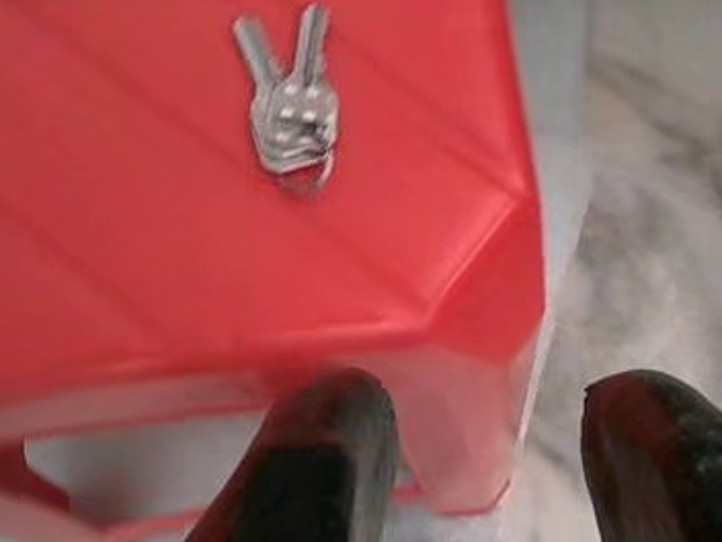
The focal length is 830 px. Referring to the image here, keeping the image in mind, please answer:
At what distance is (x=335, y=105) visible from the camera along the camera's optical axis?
243 mm

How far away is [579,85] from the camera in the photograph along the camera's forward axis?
754 millimetres

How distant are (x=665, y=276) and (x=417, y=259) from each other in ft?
1.698

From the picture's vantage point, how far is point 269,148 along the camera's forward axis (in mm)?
239

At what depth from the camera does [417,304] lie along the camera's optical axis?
0.746ft

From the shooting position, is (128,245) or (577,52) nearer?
(128,245)

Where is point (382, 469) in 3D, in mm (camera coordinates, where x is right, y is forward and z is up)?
(2, 86, -21)

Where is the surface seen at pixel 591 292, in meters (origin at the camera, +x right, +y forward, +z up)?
(0.191, 0.679, -0.017)

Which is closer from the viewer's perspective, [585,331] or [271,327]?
[271,327]

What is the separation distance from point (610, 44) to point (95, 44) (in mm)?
621

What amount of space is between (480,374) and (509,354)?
0.037 ft

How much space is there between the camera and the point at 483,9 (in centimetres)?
25.3

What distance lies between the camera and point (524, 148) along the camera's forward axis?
0.794ft

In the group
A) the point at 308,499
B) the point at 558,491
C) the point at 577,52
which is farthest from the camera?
the point at 577,52

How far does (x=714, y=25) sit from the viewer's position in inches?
30.85

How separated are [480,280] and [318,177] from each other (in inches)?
2.11

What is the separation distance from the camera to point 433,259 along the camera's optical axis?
23.1 cm

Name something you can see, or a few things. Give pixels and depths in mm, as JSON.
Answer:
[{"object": "keys", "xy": [292, 95], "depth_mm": 244}]
